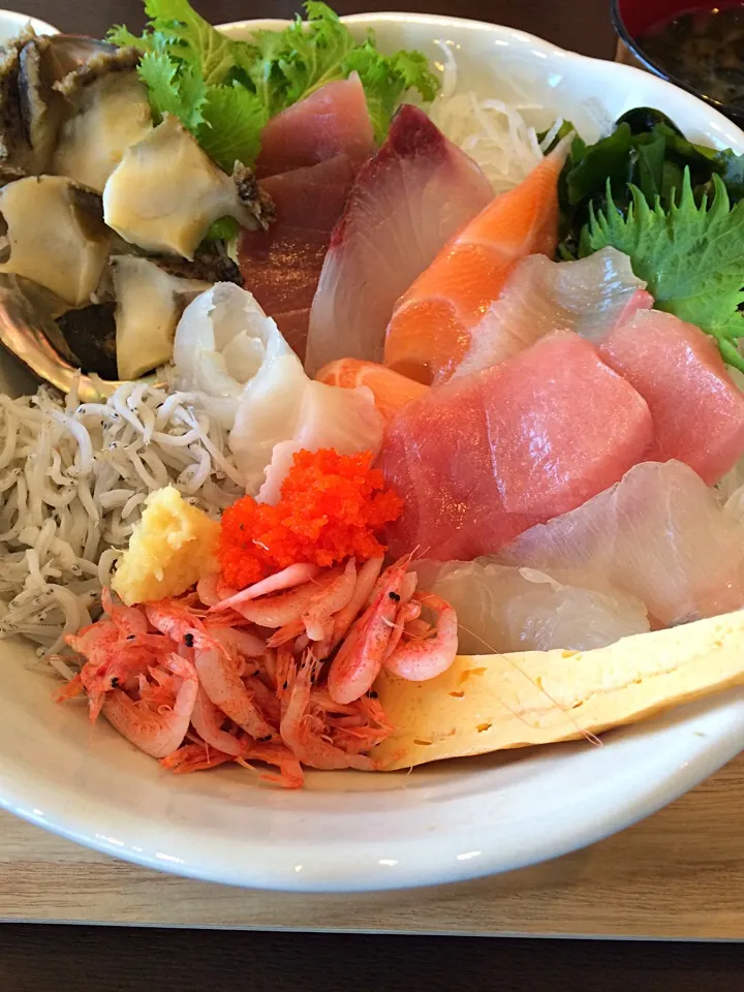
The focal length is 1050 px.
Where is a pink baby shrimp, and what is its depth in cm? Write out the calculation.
Location: (368, 639)
Opposite edges: (339, 702), (406, 555)
Apparent size = √((406 − 339)² + (702 − 555)²) = 162 px
Actual size ≈ 3.1 cm
Distance = focal length × actual size ÷ apparent size = 1050 × 3.1 ÷ 162 = 20.1 cm
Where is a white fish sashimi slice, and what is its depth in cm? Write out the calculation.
Location: (390, 235)
Opposite edges: (313, 373), (443, 135)
Apparent size = √((443 − 313)² + (373 − 135)²) = 271 px
Actual size ≈ 6.8 cm
Distance = focal length × actual size ÷ apparent size = 1050 × 6.8 ÷ 271 = 26.3 cm
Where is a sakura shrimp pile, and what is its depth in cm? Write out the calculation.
Location: (261, 669)
Opposite edges: (60, 696), (457, 638)
Apparent size = √((457 − 60)² + (696 − 638)²) = 401 px
Actual size ≈ 7.6 cm
Distance = focal length × actual size ÷ apparent size = 1050 × 7.6 ÷ 401 = 19.9 cm
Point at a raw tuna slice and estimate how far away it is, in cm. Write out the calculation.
Location: (510, 447)
Opposite edges: (389, 534), (630, 385)
Apparent size = √((630 − 389)² + (534 − 385)²) = 283 px
Actual size ≈ 5.9 cm
Distance = focal length × actual size ÷ apparent size = 1050 × 5.9 ÷ 283 = 21.9 cm
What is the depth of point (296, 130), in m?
0.272
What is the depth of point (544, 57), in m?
0.294
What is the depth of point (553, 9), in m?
0.372
